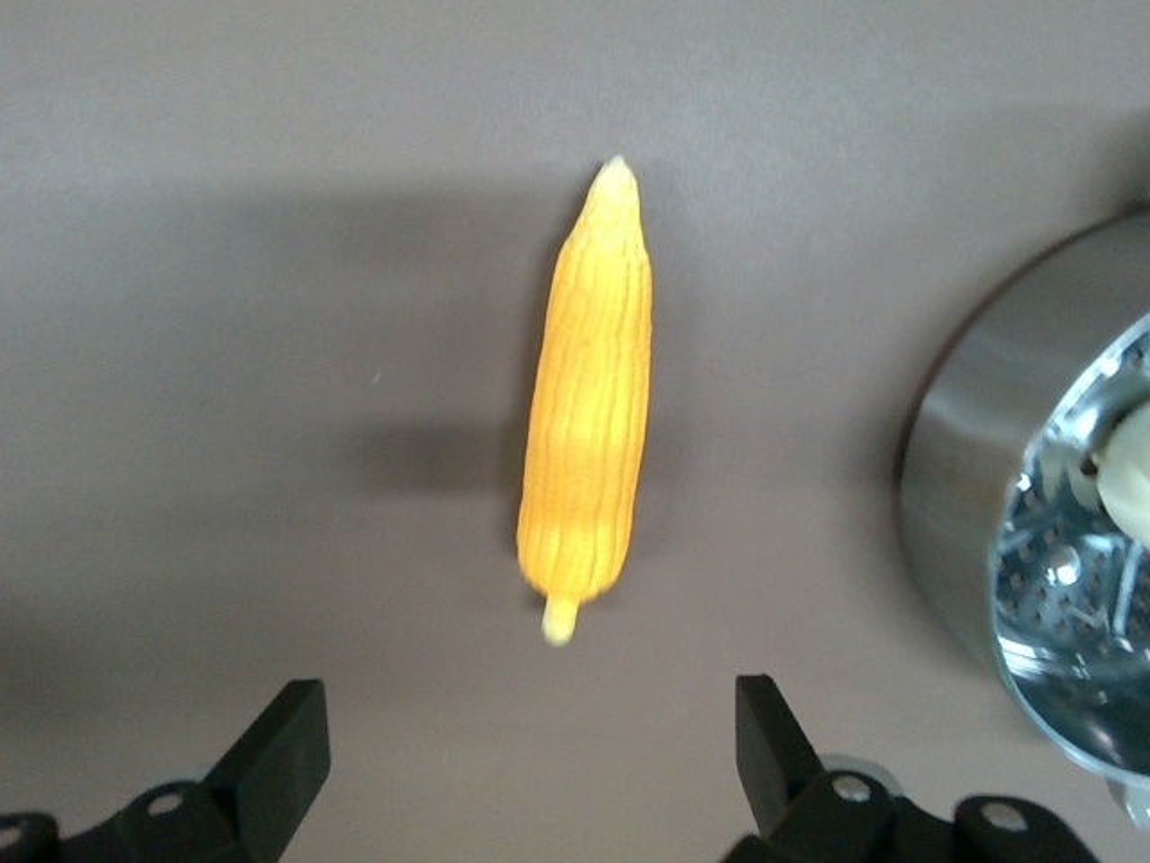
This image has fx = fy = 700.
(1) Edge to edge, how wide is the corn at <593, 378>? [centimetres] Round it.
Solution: Around 5 cm, I'd say.
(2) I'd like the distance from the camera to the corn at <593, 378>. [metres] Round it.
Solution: About 0.27 m from the camera.
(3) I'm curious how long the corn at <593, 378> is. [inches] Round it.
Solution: It's 8 in long.
